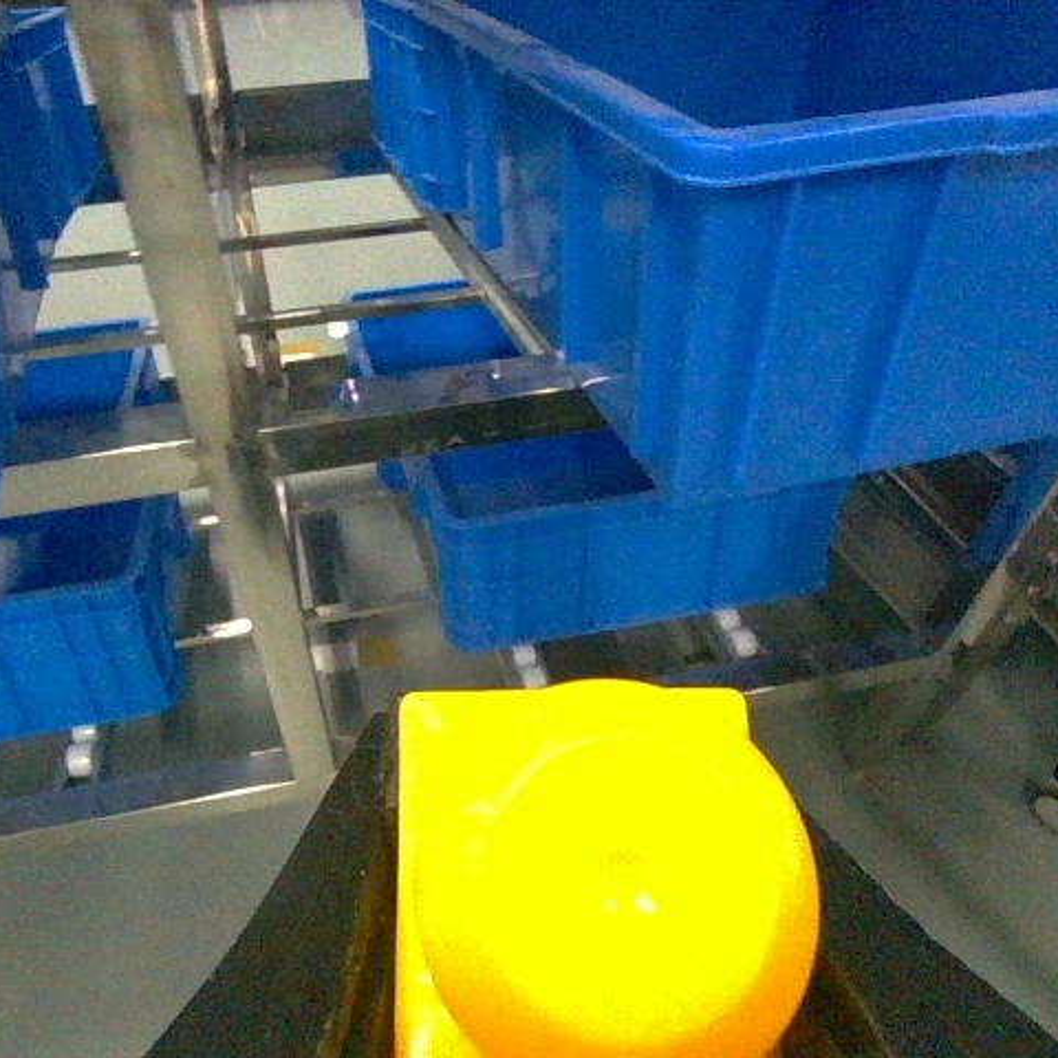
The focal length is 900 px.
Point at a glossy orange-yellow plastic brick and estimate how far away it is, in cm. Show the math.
Location: (607, 893)
Edge pixels: (397, 868), (814, 868)
Size in the image = 814 - 397 = 417 px
Actual size ≈ 3.1 cm
Distance = focal length * actual size / size in the image = 900 * 3.1 / 417 = 6.7 cm
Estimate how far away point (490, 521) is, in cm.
80.6
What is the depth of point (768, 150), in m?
0.304
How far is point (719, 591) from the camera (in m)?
0.933
